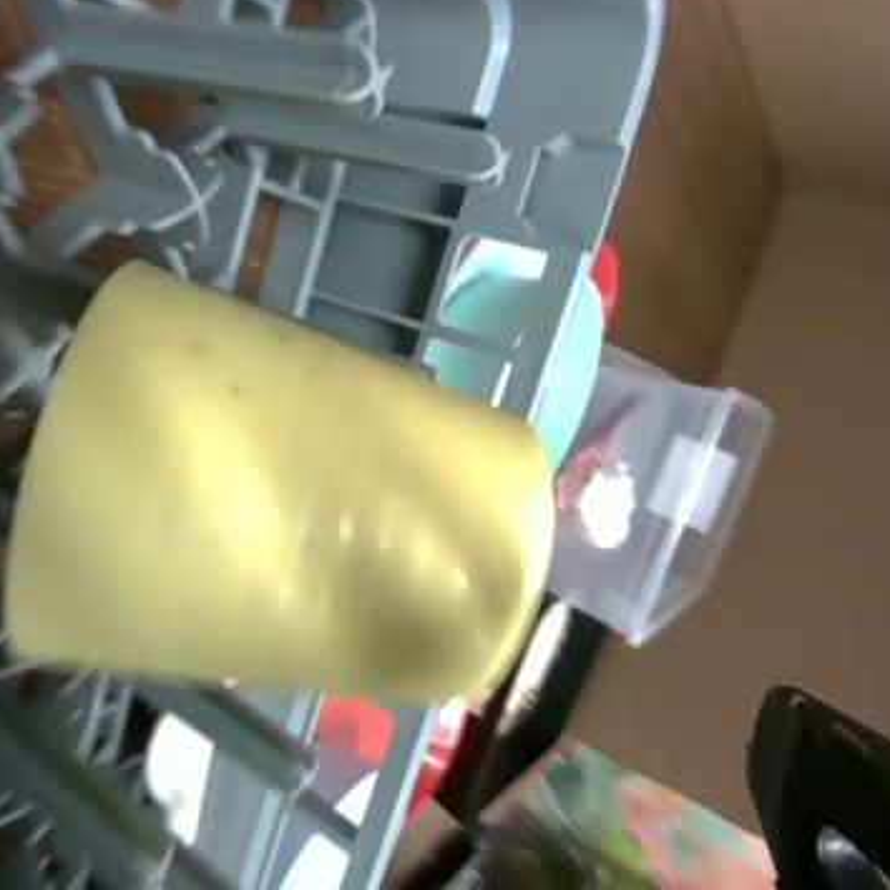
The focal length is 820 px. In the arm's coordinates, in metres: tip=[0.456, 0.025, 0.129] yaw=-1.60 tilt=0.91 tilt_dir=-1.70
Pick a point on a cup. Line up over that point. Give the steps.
Cup: pixel (272, 488)
Spot straight below the gripper: (49, 531)
Offset right in the picture ≈ 0.024 m
Offset up in the picture ≈ 0.007 m
Picture right, in the arm's axes = (cos(yaw), sin(yaw)) = (cos(-1.60), sin(-1.60)) = (-0.029, -1.000)
Picture up, in the arm's axes = (-sin(yaw), cos(yaw)) = (1.000, -0.029)
Move = offset right · picture right + offset up · picture up = 0.024 · (-0.029, -1.000) + 0.007 · (1.000, -0.029) = (0.006, -0.024) m
Goal = tip + move = (0.456, 0.025) + (0.006, -0.024) = (0.462, 0.001) m
Length of the move = √(0.006² + (-0.024)²) = 0.025 m
Already lined up (within 0.02 m)? 0.025 ≥ 0.02, so no
